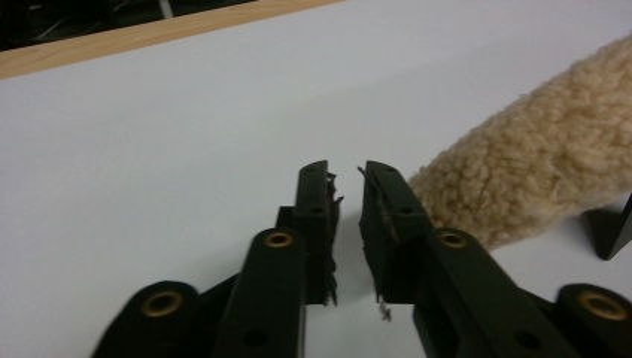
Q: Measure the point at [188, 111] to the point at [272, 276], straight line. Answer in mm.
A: 205mm
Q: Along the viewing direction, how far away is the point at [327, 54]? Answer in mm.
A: 292mm
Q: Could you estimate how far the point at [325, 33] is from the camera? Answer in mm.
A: 316mm
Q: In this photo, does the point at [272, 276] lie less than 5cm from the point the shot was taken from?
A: no
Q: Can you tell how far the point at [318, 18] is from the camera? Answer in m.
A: 0.335m
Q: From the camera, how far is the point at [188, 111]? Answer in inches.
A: 9.3in
